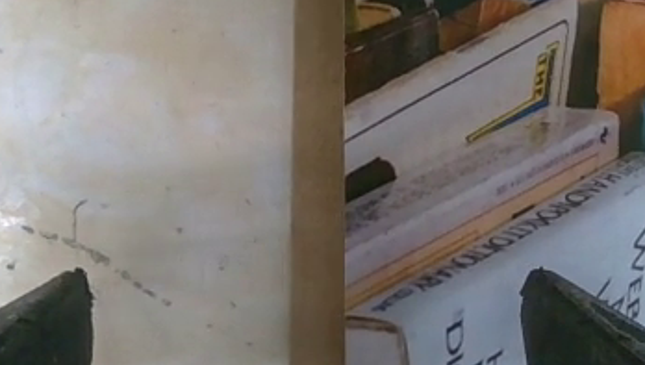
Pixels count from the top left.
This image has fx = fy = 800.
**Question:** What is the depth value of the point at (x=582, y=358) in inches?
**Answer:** Approx. 4.5 inches

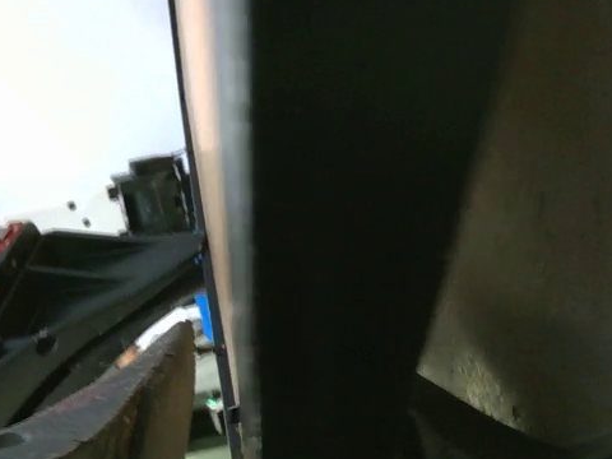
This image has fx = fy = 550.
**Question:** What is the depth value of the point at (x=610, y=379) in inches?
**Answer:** Approx. 2.7 inches

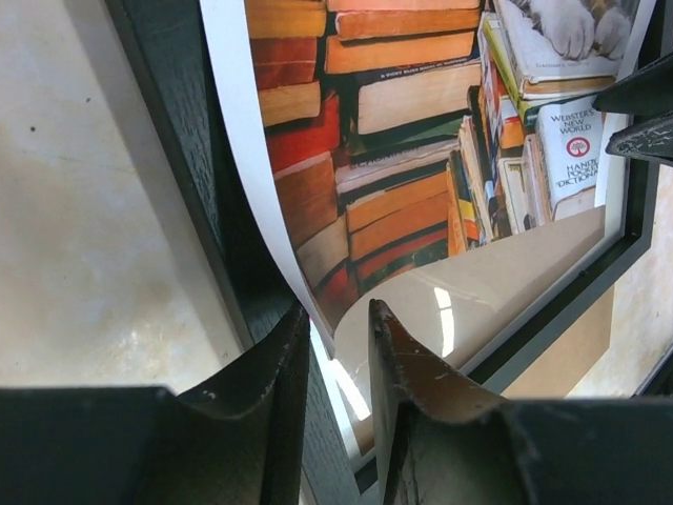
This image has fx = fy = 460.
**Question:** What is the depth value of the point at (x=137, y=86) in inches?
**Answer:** Approx. 5.2 inches

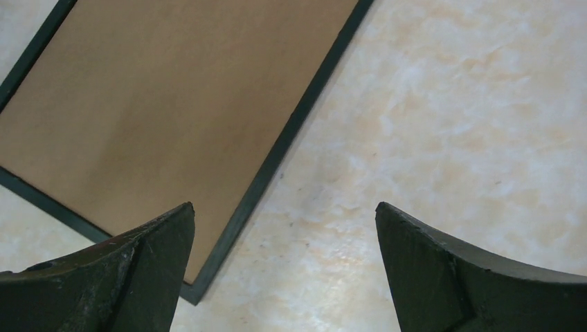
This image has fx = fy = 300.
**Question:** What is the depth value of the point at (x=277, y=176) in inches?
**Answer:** Approx. 13.6 inches

